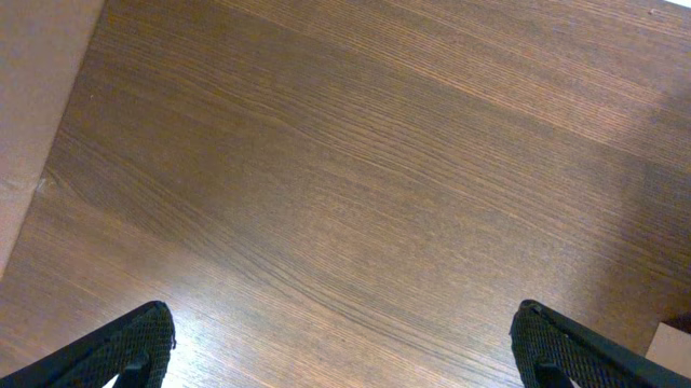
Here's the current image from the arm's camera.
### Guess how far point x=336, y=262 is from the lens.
14.8 in.

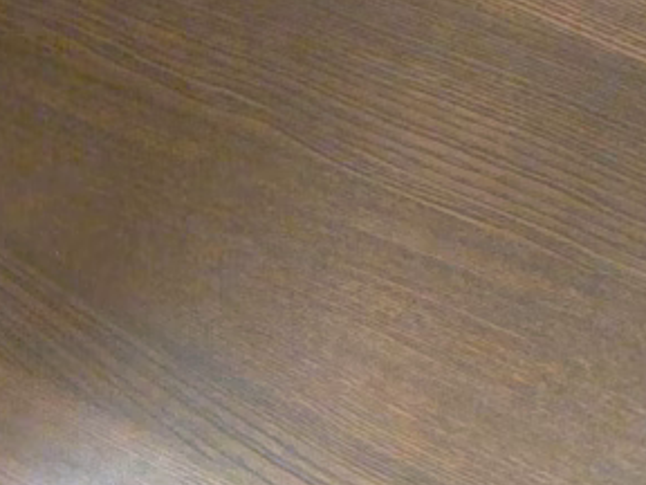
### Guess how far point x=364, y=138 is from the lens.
15.1 in.

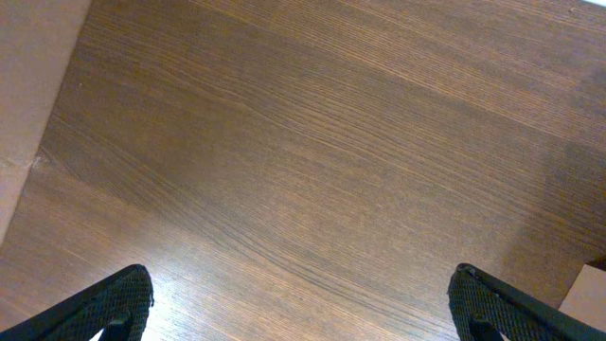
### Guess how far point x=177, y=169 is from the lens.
15.6 in.

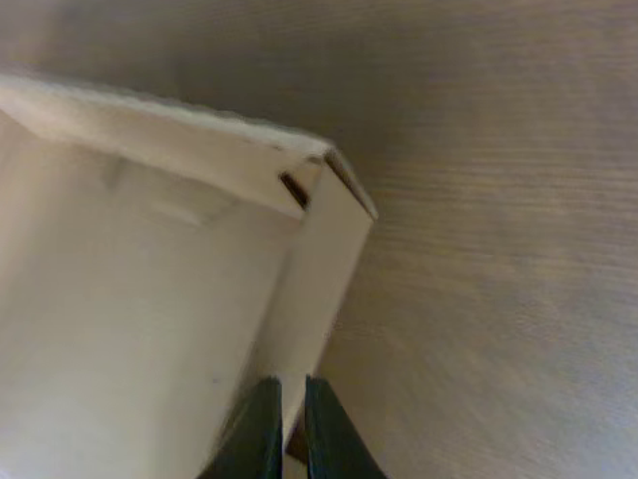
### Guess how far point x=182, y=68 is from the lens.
9.0 in.

